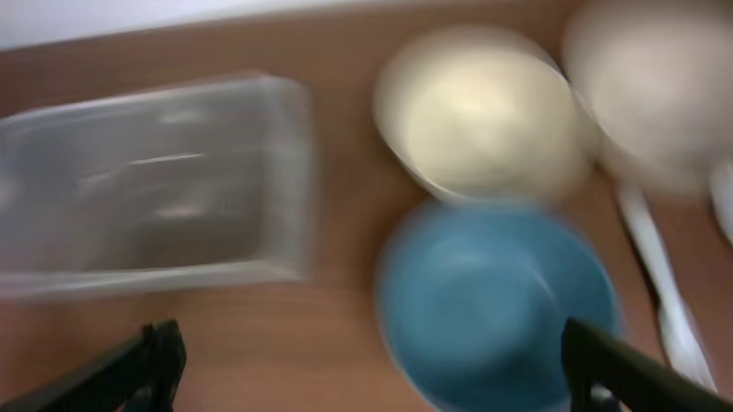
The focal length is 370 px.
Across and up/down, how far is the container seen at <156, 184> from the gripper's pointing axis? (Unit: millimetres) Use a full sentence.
To line the gripper up with the container seen at <156, 184> in its own frame, it should move 250 mm to the left and 91 mm down.
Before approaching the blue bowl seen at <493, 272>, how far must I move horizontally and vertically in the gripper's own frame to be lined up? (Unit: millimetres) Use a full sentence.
The alignment correction needed for the blue bowl seen at <493, 272> in the end effector's frame is 117 mm to the right and 126 mm down.
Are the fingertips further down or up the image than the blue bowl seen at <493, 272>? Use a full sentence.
The fingertips are further down in the image.
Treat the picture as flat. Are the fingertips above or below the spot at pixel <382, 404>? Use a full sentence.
The fingertips appear above the spot at pixel <382, 404> in the picture.
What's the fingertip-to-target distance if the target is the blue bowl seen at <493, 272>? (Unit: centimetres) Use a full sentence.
The gap between the jaw tips and the blue bowl seen at <493, 272> is about 27.1 cm.
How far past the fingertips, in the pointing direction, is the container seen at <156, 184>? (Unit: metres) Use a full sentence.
Along where the gripper points, the separation between its tips and the container seen at <156, 184> is 0.339 m.
